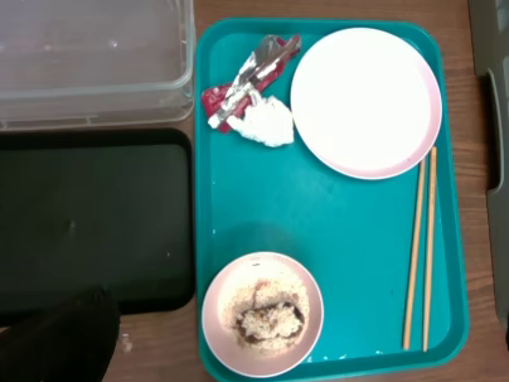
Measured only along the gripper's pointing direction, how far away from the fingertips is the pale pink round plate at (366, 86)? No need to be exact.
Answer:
Approx. 0.43 meters.
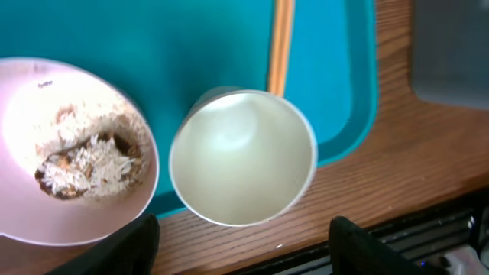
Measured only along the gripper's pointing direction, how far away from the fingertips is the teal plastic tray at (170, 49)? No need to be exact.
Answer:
Approx. 0.12 meters.
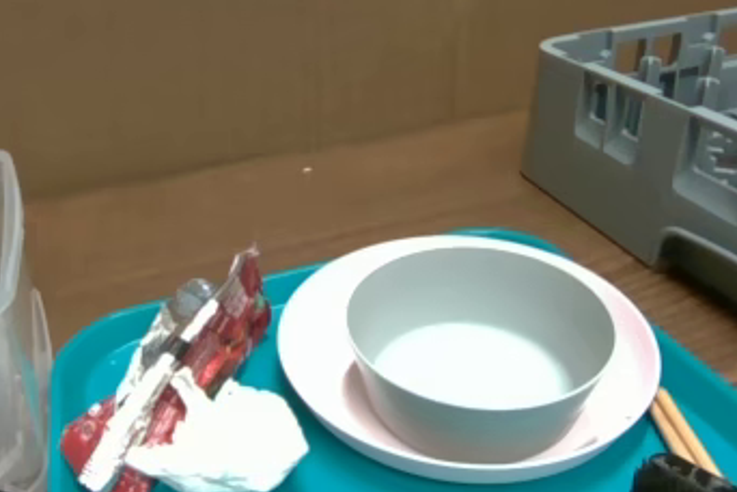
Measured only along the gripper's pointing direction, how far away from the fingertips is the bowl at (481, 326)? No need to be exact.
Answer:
Approx. 0.24 meters.
